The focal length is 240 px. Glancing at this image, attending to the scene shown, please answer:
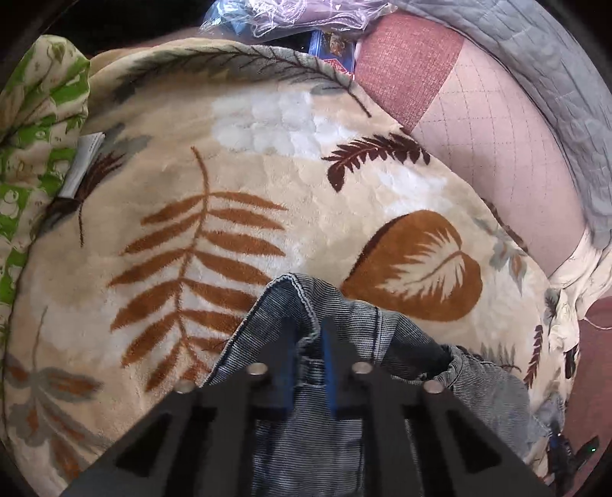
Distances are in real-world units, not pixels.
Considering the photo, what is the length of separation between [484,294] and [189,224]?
0.935ft

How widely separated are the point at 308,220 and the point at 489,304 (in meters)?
0.221

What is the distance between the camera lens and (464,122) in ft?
0.637

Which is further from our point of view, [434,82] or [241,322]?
[434,82]

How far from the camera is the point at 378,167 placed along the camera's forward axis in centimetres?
20.6

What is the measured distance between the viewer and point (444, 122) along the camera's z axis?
0.674 feet

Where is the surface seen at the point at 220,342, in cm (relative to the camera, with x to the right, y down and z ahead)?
(-4.8, 4.5, 12.2)

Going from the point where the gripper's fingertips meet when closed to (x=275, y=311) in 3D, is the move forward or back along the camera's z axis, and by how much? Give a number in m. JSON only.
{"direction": "back", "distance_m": 0.021}

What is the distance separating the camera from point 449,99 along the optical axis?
0.600 feet

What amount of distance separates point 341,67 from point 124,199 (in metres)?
0.278

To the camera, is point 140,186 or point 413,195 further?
point 413,195

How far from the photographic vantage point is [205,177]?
5.70 inches

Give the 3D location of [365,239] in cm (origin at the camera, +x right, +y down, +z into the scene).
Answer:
(4.6, -1.8, 17.4)

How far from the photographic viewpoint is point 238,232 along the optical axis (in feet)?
0.475

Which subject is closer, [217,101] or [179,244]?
[179,244]

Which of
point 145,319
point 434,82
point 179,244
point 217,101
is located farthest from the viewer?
point 434,82

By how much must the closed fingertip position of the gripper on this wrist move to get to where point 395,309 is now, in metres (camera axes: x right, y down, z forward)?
(0.067, -0.001, 0.032)

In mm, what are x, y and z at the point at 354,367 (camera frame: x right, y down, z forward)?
(17, 36, 74)

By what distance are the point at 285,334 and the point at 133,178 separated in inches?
5.60

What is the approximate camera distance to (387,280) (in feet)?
0.553

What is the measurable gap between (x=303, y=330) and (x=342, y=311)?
0.022 m

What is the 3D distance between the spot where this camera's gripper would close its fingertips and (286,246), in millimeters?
53

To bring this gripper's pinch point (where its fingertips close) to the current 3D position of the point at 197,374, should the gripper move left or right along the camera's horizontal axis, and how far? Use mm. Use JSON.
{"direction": "left", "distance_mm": 61}

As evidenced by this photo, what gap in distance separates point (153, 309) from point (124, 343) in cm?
2.8

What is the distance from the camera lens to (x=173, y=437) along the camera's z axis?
1.54 inches

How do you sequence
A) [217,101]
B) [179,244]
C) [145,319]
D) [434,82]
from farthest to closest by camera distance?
[434,82], [217,101], [179,244], [145,319]

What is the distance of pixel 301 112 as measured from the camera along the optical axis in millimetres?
186
